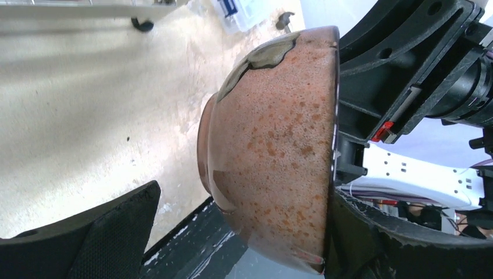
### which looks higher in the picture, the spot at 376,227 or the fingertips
the fingertips

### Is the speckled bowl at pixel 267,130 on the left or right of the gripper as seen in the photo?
right

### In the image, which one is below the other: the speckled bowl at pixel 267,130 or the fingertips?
the fingertips

